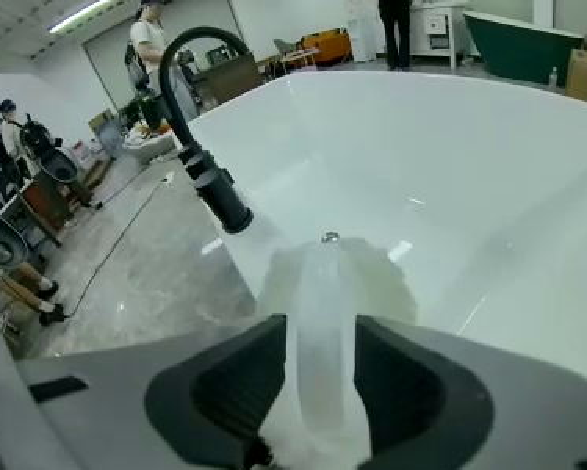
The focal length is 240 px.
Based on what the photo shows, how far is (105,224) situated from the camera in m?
2.041

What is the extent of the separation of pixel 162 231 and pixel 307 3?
5359 millimetres

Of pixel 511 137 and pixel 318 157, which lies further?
pixel 318 157

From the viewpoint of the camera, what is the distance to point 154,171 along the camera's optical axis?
2.563 metres

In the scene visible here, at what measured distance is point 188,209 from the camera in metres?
1.660

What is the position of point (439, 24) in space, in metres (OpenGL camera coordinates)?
(1.632, 2.379, -1.755)

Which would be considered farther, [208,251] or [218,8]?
[218,8]

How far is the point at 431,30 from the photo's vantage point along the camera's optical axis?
6.184ft

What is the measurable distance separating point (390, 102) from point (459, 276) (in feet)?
2.046

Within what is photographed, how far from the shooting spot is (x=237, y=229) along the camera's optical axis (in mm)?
335

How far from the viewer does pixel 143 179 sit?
253.3cm

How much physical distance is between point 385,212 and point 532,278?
0.541m

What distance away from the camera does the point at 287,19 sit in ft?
14.456

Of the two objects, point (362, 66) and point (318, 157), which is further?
point (362, 66)

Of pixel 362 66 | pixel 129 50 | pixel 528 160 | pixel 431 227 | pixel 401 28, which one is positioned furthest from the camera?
pixel 362 66

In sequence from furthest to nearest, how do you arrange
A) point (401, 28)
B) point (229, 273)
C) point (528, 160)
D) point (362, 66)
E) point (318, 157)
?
point (362, 66)
point (401, 28)
point (318, 157)
point (229, 273)
point (528, 160)

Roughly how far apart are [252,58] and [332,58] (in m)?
2.822

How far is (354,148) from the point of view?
3.235ft

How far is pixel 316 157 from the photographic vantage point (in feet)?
4.167

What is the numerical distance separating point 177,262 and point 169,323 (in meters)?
0.380

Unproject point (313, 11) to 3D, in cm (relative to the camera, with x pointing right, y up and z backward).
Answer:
(31.7, 464.6, -366.5)

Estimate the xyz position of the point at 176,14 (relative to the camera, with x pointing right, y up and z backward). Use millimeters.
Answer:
(-2776, 4714, -3687)

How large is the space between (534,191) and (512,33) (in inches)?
90.80
